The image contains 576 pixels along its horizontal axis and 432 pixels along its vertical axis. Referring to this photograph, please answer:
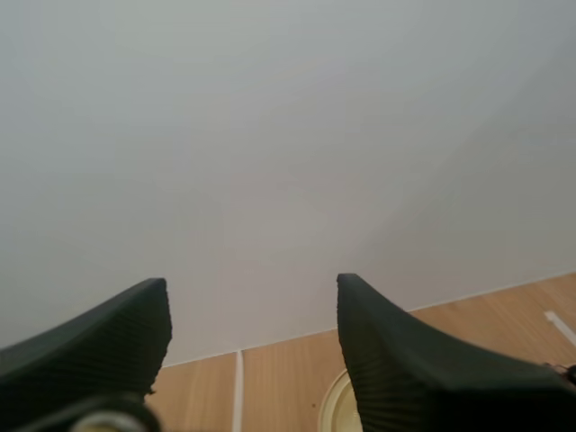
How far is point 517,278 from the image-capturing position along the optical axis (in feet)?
1.737

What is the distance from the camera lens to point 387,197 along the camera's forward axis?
0.445 metres

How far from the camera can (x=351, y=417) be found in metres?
0.354

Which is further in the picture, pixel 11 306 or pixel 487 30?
pixel 11 306

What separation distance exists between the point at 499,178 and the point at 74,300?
591 millimetres

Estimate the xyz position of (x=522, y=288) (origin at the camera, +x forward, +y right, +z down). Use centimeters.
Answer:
(52.6, 34.6, 11.2)

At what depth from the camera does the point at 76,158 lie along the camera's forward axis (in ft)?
1.254

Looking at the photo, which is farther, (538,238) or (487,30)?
(538,238)

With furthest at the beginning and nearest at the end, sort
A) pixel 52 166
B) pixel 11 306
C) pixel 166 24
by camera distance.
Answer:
pixel 11 306, pixel 52 166, pixel 166 24

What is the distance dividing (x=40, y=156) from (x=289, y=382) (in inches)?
16.44

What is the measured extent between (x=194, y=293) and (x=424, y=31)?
426 millimetres

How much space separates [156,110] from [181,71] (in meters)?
0.049

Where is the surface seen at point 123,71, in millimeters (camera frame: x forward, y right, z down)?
(344, -169, -142)

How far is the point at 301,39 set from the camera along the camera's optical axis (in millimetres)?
347

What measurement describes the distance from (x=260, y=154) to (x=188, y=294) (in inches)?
9.05

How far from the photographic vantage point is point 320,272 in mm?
493

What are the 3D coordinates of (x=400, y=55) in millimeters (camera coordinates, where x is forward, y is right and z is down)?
(364, 110, -167)

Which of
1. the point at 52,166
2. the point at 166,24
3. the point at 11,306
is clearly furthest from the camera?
the point at 11,306

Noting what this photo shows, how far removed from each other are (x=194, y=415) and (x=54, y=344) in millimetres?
482

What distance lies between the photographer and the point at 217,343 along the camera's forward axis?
0.544m

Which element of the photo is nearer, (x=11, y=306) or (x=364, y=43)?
(x=364, y=43)

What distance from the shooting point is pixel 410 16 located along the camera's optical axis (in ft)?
1.139

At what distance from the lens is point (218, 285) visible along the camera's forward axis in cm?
48.7
